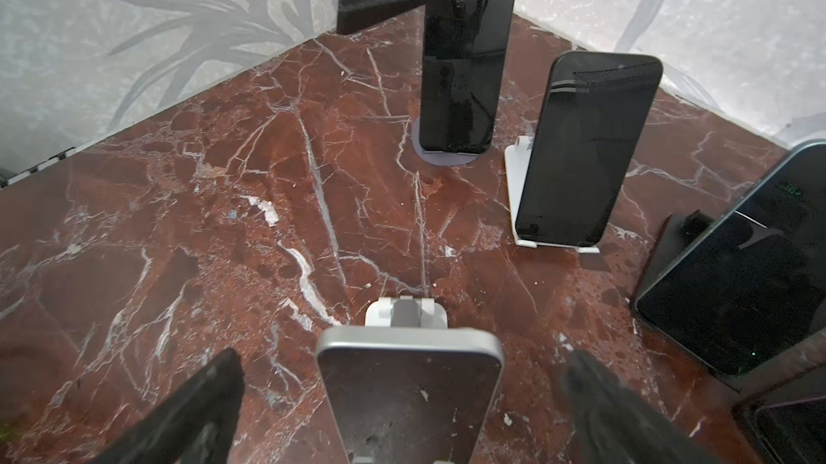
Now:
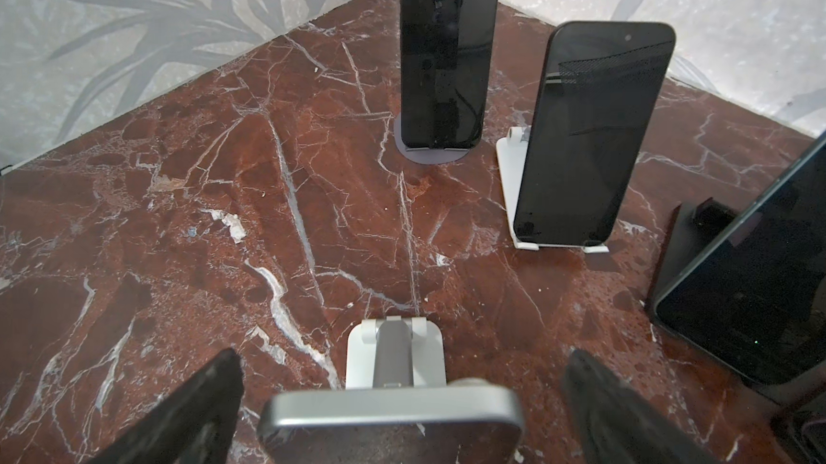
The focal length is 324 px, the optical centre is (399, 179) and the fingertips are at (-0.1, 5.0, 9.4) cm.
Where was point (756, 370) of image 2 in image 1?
[722, 362]
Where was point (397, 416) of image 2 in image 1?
[414, 345]
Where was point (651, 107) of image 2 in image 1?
[641, 126]
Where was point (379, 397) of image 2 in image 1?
[402, 333]
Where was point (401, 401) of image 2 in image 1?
[414, 336]
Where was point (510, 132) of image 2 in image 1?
[518, 140]
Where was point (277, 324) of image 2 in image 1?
[305, 297]
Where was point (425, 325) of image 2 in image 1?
[433, 305]
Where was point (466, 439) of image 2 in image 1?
[461, 368]
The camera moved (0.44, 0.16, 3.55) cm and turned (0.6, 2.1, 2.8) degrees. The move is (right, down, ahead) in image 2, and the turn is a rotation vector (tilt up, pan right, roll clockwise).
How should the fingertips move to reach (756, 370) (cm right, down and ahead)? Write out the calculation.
Match in image 1: (722, 362)
Lens distortion: small
Without the rotation = (722, 362) rotated by (-0.6, -2.1, -2.8) degrees = (709, 345)
Disparity in x = 709 - 756 = -47 px
Pixels from centre = 709 - 399 = 310 px
Depth = (focal length × move right - pixels from centre × move ahead) / disparity = (324 × 0.44 - 310 × 3.55) / (-47) = (142.56 - 1100.5) / (-47) = -957.94 / (-47) = 20.4 cm
Right of the camera ≈ 22.6 cm
Down from the camera ≈ 11.2 cm
Offset = (right, down, depth) - fingertips = (22.6, 11.2, 20.4) - (-0.1, 5.0, 9.4) = (22.7, 6.2, 11.0) cm
If I closed now, would that point be between the fingertips? no
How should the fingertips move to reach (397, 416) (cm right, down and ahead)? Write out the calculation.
Match in image 1: (414, 345)
Lens distortion: small
Without the rotation = (414, 345) rotated by (-0.6, -2.1, -2.8) degrees = (410, 348)
Disparity in y = 348 - 416 = -68 px
Pixels from centre = 348 - 179 = 169 px
Depth = (focal length × move down - pixels from centre × move ahead) / disparity = (324 × 0.16 - 169 × 3.55) / (-68) = (51.84 - 599.95) / (-68) = -548.11 / (-68) = 8.1 cm
Right of the camera ≈ 0.0 cm
Down from the camera ≈ 5.5 cm
Offset = (right, down, depth) - fingertips = (0.0, 5.5, 8.1) - (-0.1, 5.0, 9.4) = (0.1, 0.5, -1.3) cm
If I closed now, would that point be between the fingertips? yes
